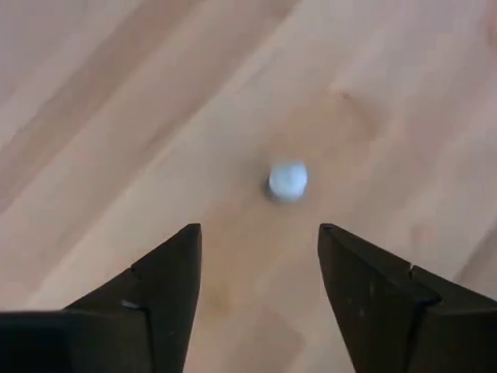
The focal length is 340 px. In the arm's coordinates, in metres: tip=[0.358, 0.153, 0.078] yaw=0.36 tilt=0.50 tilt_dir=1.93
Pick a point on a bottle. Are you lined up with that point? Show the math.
Bottle: pixel (288, 181)
Where the gripper would land: (253, 239)
Error right in the picture ≈ 0.013 m
Error up in the picture ≈ 0.027 m
Picture right, in the arm's axes = (cos(yaw), sin(yaw)) = (cos(0.36), sin(0.36)) = (0.936, 0.352)
Picture up, in the arm's axes = (-sin(yaw), cos(yaw)) = (-0.352, 0.936)
Move = error right × picture right + error up × picture up = 0.013 × (0.936, 0.352) + 0.027 × (-0.352, 0.936) = (0.003, 0.030) m
Target = tip + move = (0.358, 0.153) + (0.003, 0.030) = (0.361, 0.183) m
Distance to move = √(0.003² + 0.030²) = 0.030 m
Lined up (within 0.02 m)? 0.030 ≥ 0.02, so no
